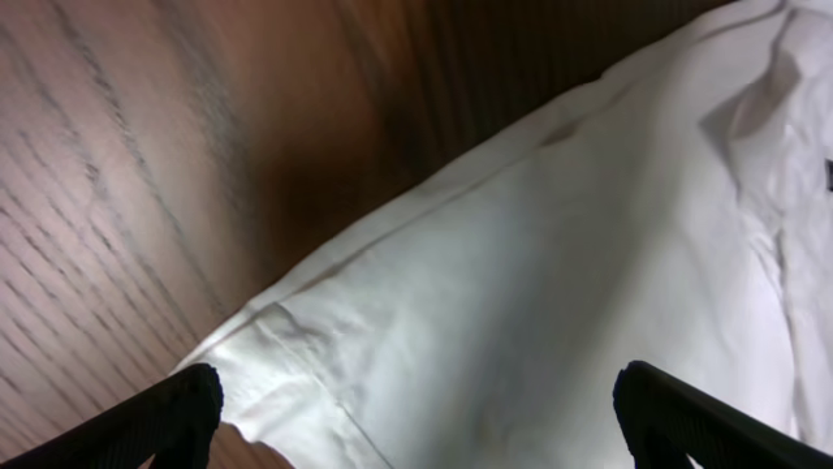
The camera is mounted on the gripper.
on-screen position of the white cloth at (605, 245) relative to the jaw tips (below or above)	above
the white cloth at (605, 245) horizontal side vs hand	right
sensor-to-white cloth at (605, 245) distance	182 millimeters
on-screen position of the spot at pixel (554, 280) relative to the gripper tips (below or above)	above
